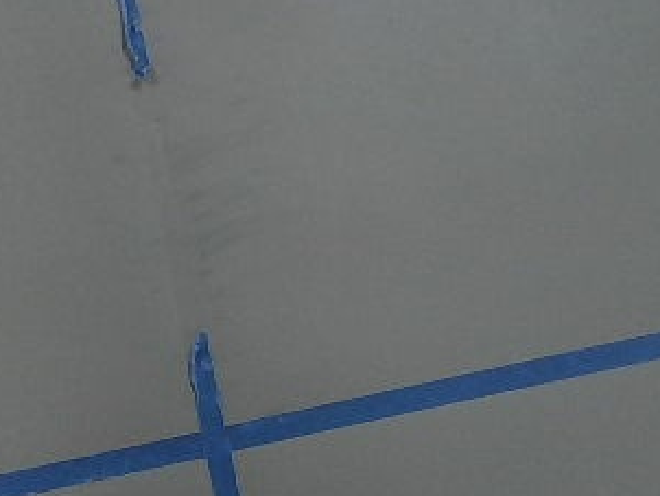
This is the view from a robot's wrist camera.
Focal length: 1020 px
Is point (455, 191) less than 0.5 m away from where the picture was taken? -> Yes
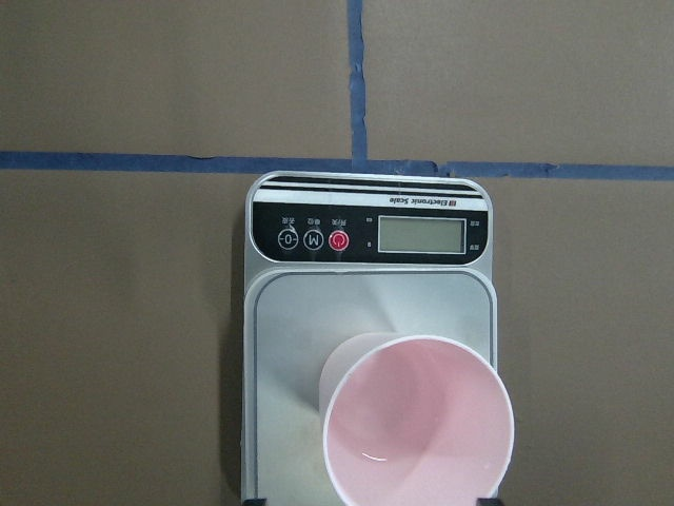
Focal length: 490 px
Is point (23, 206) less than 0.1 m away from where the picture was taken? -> No
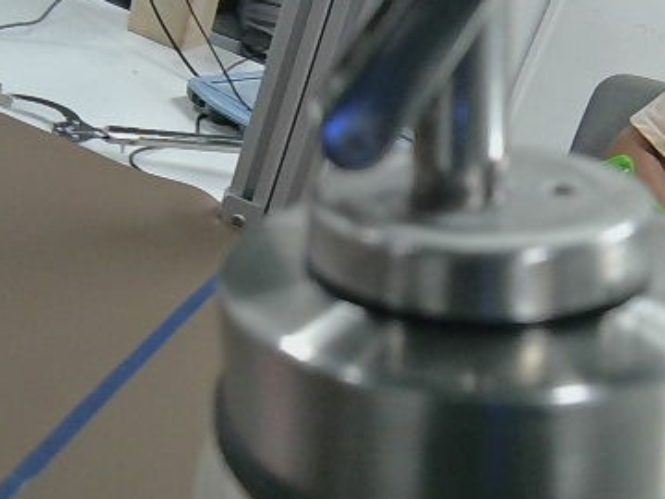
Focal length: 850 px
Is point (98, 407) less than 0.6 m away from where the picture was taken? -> Yes
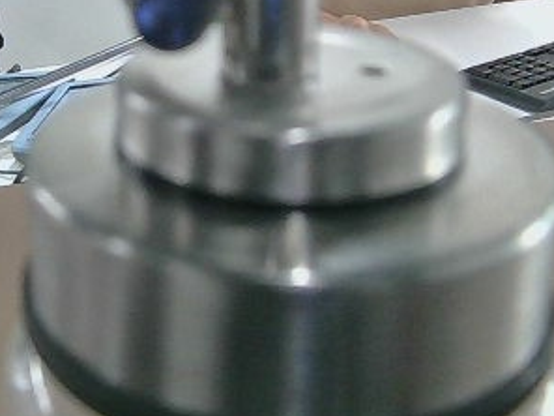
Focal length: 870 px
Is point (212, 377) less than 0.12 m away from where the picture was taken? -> No
